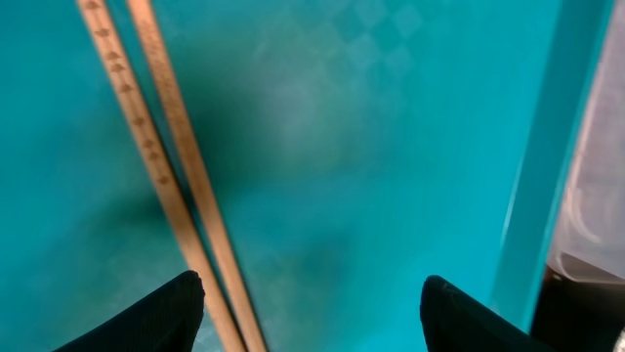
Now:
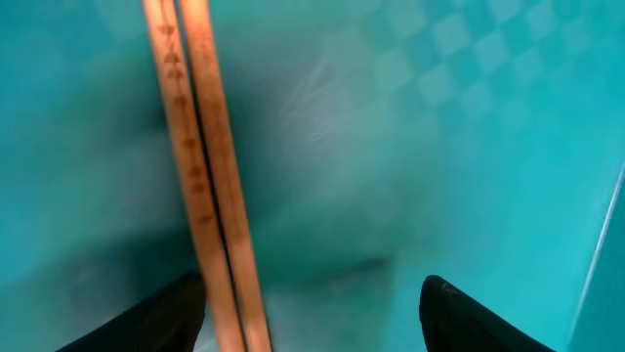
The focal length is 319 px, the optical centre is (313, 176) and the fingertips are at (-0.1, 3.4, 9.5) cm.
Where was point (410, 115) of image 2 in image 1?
[344, 77]
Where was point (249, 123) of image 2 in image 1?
[205, 96]
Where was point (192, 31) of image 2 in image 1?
[139, 27]
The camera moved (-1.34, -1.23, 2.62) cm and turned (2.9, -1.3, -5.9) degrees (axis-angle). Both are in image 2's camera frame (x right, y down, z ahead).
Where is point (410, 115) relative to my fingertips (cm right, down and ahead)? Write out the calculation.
In image 1: (344, 77)
Lens distortion: small
Corrected for the turn = (344, 77) rotated by (-2.9, 1.3, 5.9) degrees = (360, 98)
Shift in x = 360 - 410 = -50 px
Pixels from centre = 360 - 313 = 47 px
Depth = (focal length × move right - pixels from centre × move ahead) / shift = (319 × (-1.34) - 47 × 2.62) / (-50) = (-427.46 - 123.14) / (-50) = -550.6 / (-50) = 11.0 cm
Right of the camera = (x - centre x) × depth / focal length = (410 - 313) × 11.0 / 319 = 3.3 cm
Down from the camera = (y - centre y) × depth / focal length = (115 - 176) × 11.0 / 319 = -2.1 cm
Offset = (right, down, depth) - fingertips = (3.3, -2.1, 11.0) - (-0.1, 3.4, 9.5) = (3.4, -5.5, 1.5) cm
Between the fingers? no
